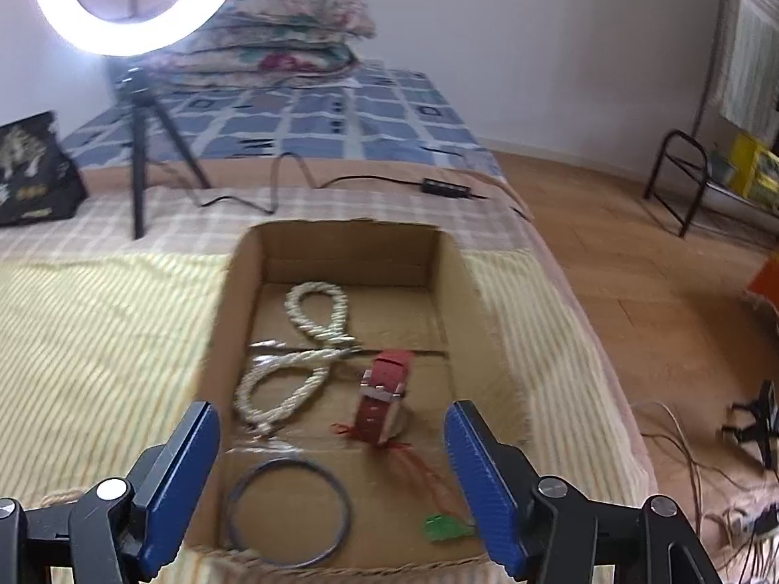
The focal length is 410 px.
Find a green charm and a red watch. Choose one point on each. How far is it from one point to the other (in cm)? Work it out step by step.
Green charm: pixel (443, 527), depth ≈ 20.1 cm
Red watch: pixel (383, 397), depth ≈ 21.6 cm
Difference in the image plane ≈ 8.4 cm
Depth difference = 21.6 − 20.1 = 1.5 cm
Total distance = √(difference in the image plane² + depth difference²) = √(8.4² + 1.5²) = 8.5 cm
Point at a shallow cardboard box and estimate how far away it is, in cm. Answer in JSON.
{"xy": [458, 313], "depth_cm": 29.7}
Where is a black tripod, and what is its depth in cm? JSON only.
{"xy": [141, 171], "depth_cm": 42.9}
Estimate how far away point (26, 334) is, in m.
0.311
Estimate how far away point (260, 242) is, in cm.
33.9
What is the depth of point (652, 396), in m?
0.648
